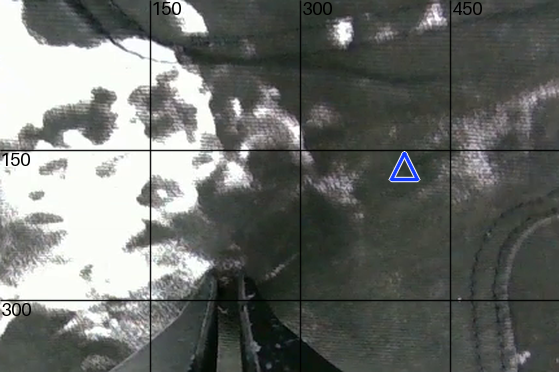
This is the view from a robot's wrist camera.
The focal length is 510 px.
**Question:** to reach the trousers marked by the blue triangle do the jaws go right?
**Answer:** Yes.

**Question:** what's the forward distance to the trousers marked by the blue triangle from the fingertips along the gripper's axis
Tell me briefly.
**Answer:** About 0.011 meters along the axis.

